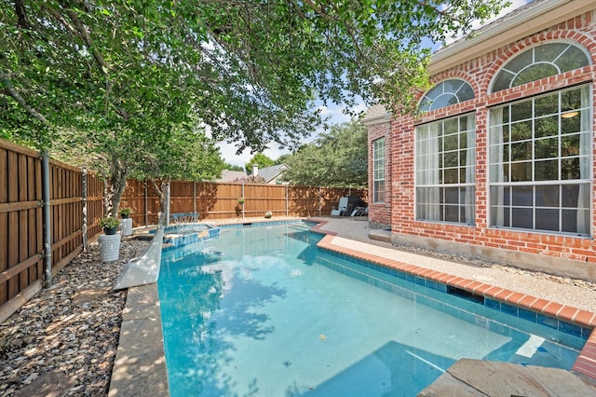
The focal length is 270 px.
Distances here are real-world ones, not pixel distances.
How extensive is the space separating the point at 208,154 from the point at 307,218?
22.6ft

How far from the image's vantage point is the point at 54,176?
14.6ft

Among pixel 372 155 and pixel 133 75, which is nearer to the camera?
pixel 133 75

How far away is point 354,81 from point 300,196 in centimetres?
1361

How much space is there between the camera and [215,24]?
3.10 metres

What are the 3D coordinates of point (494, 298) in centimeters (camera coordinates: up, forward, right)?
(-138, 371, 272)

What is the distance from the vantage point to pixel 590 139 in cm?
410

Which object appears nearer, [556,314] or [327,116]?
[556,314]

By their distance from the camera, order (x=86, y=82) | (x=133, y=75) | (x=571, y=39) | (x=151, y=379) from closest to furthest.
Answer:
(x=151, y=379) → (x=133, y=75) → (x=86, y=82) → (x=571, y=39)

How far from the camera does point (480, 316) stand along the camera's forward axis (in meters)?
3.75

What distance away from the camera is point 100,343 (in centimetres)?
254

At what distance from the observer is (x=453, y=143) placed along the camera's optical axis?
232 inches

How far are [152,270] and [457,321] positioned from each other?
460 centimetres

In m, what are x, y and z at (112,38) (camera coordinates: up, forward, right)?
(1.47, 2.47, -1.71)

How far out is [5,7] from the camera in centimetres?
269

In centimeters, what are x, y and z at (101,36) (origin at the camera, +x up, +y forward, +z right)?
(168, 279, -203)

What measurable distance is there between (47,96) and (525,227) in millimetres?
7576

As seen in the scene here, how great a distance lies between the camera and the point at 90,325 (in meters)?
2.88

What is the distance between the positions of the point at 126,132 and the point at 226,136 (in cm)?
174

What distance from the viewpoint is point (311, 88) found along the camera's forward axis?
473 centimetres

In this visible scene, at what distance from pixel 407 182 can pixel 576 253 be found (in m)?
3.21

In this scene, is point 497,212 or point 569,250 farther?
point 497,212

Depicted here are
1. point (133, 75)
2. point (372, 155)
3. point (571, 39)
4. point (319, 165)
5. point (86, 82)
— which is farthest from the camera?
point (319, 165)
